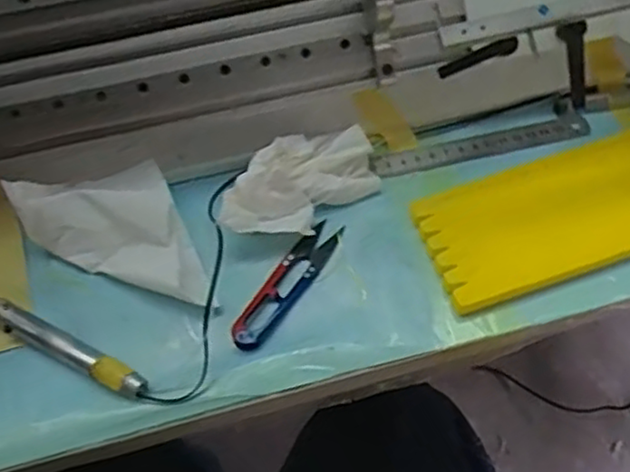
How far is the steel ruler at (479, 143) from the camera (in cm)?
48.8
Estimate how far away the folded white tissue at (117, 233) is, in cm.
43.0
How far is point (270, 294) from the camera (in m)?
0.428
